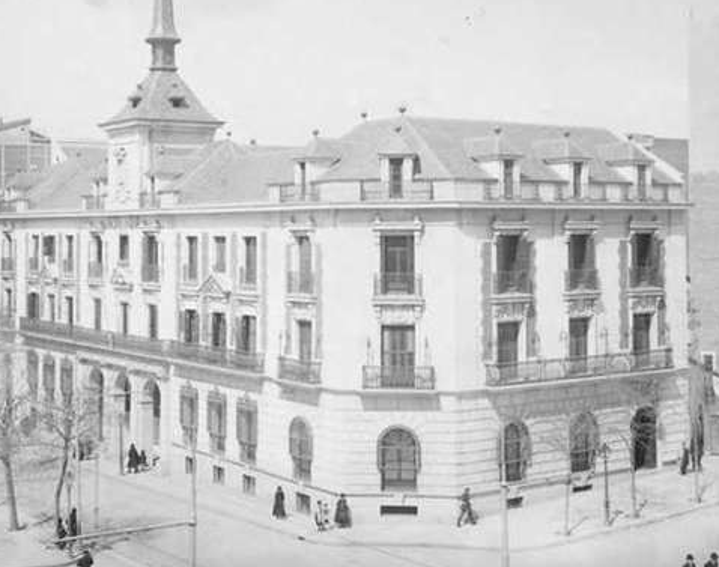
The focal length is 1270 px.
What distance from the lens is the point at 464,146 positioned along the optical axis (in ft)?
144

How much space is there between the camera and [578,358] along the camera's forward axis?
43109 millimetres

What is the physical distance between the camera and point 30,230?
62499 millimetres

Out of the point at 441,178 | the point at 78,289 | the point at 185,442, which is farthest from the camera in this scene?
the point at 78,289

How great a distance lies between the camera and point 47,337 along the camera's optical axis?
59.2 meters

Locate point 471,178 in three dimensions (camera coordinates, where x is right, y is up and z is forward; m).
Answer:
(3.56, 3.35, 40.51)

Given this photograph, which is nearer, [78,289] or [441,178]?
[441,178]

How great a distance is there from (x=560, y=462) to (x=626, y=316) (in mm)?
6005

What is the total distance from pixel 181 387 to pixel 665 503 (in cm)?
1885

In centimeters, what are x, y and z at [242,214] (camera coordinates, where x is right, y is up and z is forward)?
(-418, 248, 4559)

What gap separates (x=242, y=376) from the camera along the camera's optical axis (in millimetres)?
45162

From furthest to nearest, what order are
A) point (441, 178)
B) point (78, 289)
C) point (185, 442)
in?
1. point (78, 289)
2. point (185, 442)
3. point (441, 178)

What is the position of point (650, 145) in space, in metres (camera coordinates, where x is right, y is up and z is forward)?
(13.23, 6.29, 58.15)

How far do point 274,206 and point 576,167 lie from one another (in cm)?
1052

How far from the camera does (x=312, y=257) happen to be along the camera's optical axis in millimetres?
41814

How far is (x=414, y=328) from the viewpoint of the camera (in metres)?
40.5

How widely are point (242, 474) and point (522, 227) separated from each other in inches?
521

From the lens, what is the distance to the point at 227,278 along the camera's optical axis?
46.8 m

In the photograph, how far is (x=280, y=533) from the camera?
39108 mm

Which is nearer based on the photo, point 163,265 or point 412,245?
point 412,245

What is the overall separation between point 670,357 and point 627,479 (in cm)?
481

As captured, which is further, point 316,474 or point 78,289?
point 78,289

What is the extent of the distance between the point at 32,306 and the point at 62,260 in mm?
4318
